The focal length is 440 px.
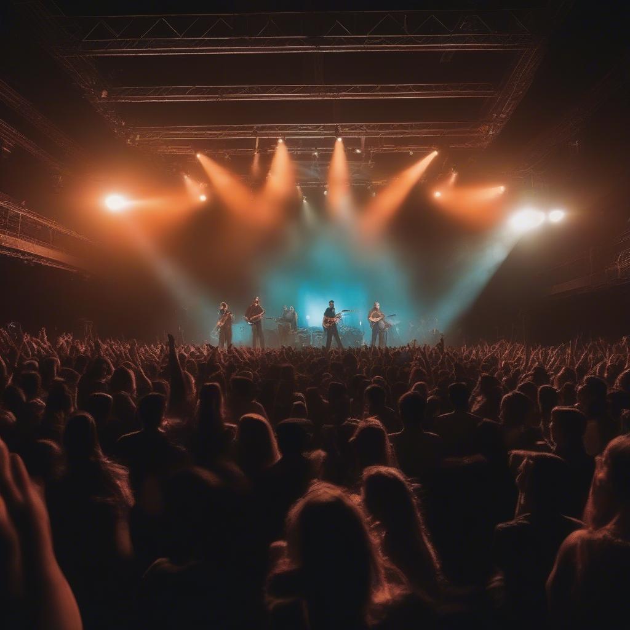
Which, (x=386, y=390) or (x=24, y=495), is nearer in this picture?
(x=24, y=495)

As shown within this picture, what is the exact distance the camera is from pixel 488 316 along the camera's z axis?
73.7 feet

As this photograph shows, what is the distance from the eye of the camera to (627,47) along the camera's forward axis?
10.5 metres

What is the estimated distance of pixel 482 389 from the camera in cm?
430

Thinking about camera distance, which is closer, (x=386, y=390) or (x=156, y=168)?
(x=386, y=390)

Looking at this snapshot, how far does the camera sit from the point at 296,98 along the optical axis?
1266 cm

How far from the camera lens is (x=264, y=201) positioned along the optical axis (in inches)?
910

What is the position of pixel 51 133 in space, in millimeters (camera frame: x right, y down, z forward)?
(-8348, -5737, 13805)

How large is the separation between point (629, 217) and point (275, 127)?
42.9ft

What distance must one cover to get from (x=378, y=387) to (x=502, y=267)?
2073 centimetres

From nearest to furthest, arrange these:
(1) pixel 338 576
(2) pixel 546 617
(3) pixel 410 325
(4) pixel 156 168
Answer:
1. (1) pixel 338 576
2. (2) pixel 546 617
3. (4) pixel 156 168
4. (3) pixel 410 325

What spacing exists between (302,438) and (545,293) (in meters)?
19.9

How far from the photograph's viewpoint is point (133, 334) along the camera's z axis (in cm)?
2162

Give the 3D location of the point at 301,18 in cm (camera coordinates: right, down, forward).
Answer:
(-31, -702, 1031)

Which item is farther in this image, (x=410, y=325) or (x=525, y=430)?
(x=410, y=325)

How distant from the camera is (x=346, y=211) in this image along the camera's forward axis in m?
24.9

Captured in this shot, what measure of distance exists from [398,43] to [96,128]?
11.6 metres

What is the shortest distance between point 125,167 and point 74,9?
8.81 meters

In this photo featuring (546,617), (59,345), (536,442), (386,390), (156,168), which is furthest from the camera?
(156,168)

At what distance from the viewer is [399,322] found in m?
25.5

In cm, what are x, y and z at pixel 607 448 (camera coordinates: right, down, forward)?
(108, 49, 160)

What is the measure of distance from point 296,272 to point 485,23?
62.2ft

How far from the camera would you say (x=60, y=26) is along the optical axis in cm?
998
